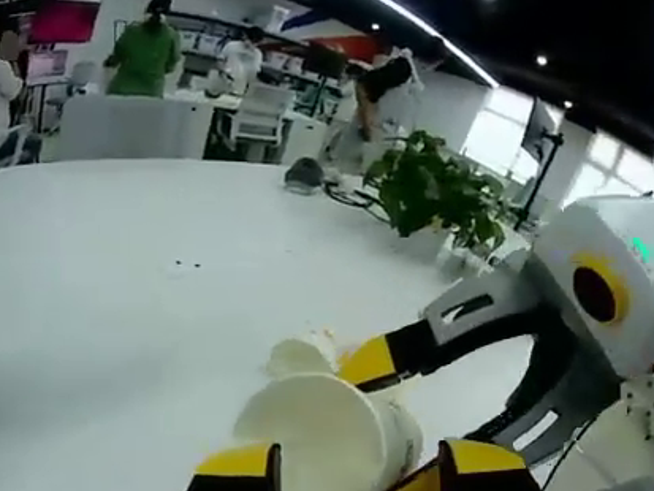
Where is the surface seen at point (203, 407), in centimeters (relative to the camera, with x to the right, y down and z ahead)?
(-13.9, 17.2, 31.8)

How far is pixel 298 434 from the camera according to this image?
117 mm

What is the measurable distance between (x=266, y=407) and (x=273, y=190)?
902 millimetres

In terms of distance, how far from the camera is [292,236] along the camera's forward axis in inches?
29.70

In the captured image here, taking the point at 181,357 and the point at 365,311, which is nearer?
the point at 181,357

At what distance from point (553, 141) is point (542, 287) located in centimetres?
236.5

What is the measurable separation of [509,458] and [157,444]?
31.9cm

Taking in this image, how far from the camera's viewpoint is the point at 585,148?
418.3cm

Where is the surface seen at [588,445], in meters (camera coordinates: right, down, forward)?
(1.683, 1.245, 1.371)

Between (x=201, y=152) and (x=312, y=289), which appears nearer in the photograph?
(x=312, y=289)

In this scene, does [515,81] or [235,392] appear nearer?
[235,392]

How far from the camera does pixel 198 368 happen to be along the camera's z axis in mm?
364

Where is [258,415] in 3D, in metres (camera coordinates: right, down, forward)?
(-0.030, 0.071, 0.128)

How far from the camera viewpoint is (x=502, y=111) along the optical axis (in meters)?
5.00

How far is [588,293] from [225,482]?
0.14 metres

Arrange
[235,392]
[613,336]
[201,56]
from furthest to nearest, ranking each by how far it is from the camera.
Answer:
[201,56] > [235,392] > [613,336]

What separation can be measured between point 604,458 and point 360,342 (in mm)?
2253

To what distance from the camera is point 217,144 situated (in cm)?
319.0

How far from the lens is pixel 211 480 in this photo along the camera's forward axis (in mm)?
72

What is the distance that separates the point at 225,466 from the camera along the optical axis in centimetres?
8.0

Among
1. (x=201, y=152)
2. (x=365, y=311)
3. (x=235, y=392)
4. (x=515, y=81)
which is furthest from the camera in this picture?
(x=515, y=81)

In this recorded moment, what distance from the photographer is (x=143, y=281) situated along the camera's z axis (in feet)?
1.52

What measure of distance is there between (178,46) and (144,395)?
2.59 meters
